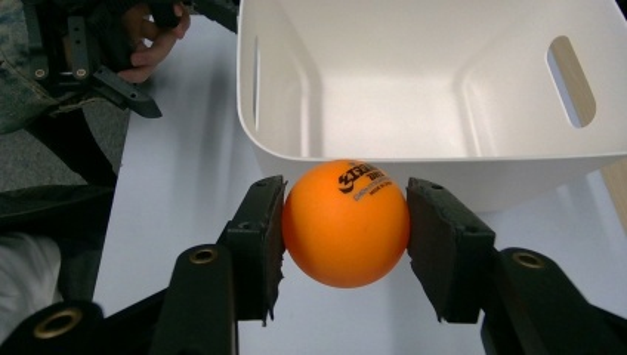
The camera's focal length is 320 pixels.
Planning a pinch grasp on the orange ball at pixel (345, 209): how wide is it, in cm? 3.2
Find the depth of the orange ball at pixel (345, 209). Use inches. 2.9
